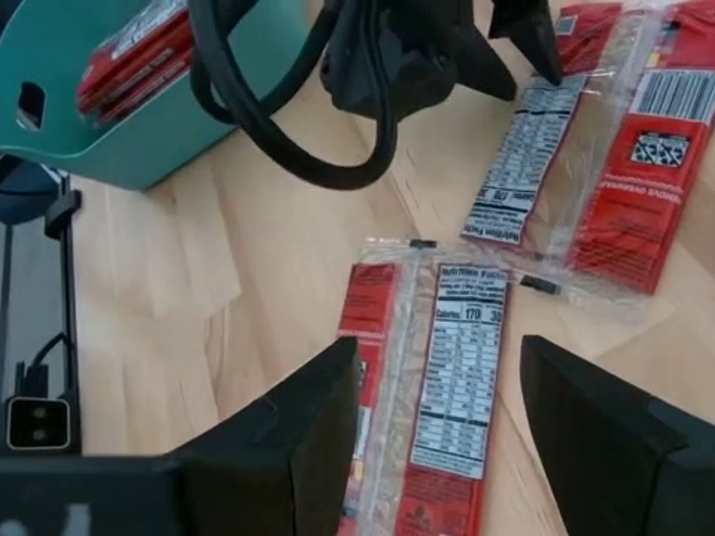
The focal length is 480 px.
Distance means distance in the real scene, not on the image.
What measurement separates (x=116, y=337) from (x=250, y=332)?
15.9 centimetres

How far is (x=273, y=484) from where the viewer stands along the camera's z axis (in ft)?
0.177

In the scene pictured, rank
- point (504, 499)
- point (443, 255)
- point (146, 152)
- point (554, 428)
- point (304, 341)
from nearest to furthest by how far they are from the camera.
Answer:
point (554, 428) → point (504, 499) → point (443, 255) → point (304, 341) → point (146, 152)

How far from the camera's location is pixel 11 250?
256.6cm

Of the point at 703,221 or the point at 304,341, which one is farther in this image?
the point at 304,341

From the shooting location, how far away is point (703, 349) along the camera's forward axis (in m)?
0.198

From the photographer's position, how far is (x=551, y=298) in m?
0.242

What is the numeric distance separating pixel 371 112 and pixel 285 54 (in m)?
0.208

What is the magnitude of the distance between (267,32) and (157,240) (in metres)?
0.207

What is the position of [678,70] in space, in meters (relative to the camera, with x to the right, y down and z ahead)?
(0.169, -0.104, 0.239)

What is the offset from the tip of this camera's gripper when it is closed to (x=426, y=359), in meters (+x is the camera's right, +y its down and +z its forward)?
(0.018, 0.031, 0.157)

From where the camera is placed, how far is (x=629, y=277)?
0.221 metres

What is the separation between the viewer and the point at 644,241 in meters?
0.220

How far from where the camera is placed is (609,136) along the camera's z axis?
0.248 metres

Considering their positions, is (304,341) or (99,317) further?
(99,317)

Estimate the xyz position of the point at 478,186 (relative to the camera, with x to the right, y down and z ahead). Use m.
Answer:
(0.074, -0.049, 0.287)

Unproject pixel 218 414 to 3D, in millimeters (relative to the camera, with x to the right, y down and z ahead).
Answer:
(-96, 102, 343)

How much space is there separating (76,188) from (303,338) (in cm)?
39.5

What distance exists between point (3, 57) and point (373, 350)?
0.449m

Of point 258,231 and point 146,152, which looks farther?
point 146,152

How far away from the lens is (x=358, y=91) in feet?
0.688

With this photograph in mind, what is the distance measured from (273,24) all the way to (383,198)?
161 millimetres

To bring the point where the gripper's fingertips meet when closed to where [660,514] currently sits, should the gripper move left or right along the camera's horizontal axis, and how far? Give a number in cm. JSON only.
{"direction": "right", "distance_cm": 1.7}

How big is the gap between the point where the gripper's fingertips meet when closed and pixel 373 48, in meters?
0.147

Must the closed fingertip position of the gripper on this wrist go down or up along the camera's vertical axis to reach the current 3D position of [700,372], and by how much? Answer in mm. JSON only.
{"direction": "down", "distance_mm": 27}

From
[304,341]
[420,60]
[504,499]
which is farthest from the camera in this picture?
[304,341]

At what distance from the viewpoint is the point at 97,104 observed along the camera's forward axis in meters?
0.450
